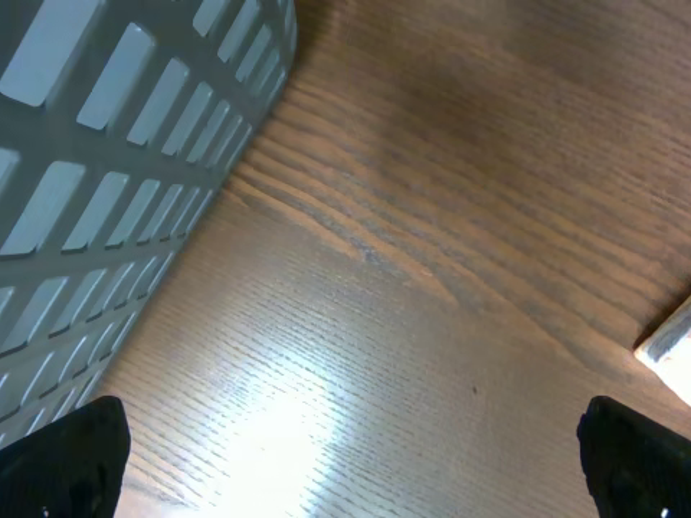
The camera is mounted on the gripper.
Prompt: How far is the point at [209, 438] from me, looking through this camera? (in inches)
Response: 11 inches

Prompt: In terms of distance from the camera, does the point at [25, 85] exceed the point at [209, 495]?
Response: no

Prompt: Which is closest to the camera between the point at [7, 402] and the point at [421, 124]?
Response: the point at [7, 402]

Prompt: If you measured straight from the point at [209, 438] to the point at [504, 318] with a ruler, what would you get? (in inches)
Response: 8 inches

